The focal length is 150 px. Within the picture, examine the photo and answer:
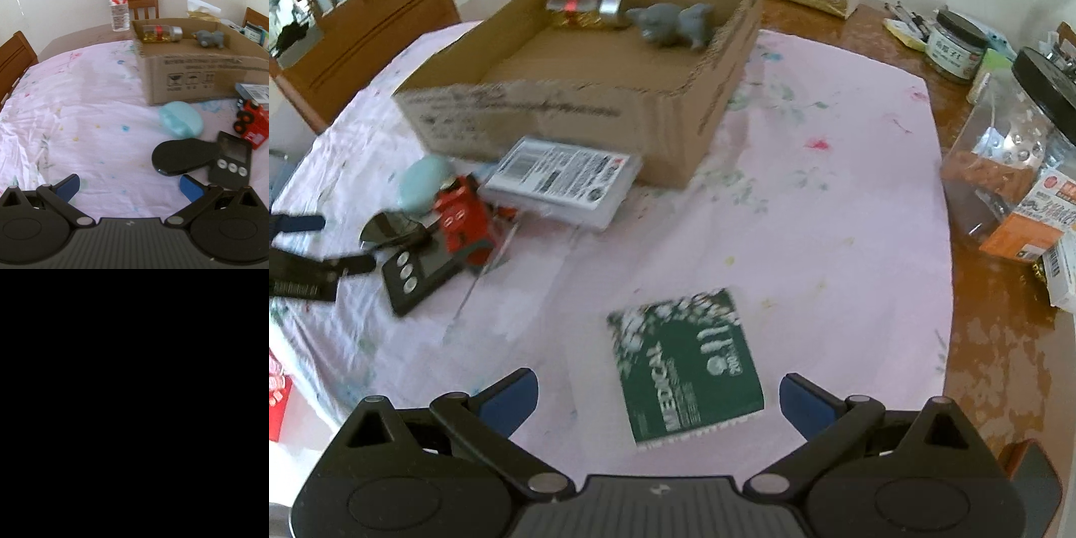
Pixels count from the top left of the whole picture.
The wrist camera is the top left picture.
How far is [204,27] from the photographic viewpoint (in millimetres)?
310

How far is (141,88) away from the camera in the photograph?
23.2 centimetres

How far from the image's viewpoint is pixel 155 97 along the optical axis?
7.81 inches

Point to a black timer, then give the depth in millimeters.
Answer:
(231, 158), 147 millimeters

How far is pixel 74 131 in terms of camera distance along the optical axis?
0.641 feet

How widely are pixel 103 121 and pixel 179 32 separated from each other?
0.275 metres

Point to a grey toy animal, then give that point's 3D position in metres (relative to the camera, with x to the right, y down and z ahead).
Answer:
(209, 38), at (0.169, -0.216, 0.266)

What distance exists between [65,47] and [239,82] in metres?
0.513

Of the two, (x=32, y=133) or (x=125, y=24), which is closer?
(x=32, y=133)

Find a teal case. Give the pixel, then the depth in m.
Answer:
(181, 120), 0.169 m

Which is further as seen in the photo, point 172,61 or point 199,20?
point 199,20

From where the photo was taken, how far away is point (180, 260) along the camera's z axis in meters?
0.036

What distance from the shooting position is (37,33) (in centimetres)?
92.4

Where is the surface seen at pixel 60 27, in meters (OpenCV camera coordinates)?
(-0.605, -0.904, 0.946)

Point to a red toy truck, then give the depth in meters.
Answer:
[254,125], 0.139 meters

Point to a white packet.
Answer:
[259,94]

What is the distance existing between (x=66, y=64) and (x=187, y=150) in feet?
1.099

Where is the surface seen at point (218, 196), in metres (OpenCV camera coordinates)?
(0.051, 0.036, 0.077)

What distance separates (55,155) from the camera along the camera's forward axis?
0.176m

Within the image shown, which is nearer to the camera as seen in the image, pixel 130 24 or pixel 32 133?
pixel 32 133

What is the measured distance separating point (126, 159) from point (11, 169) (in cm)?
17.3

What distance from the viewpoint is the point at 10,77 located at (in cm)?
36.7

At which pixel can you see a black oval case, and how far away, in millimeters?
[183, 155], 146 millimeters
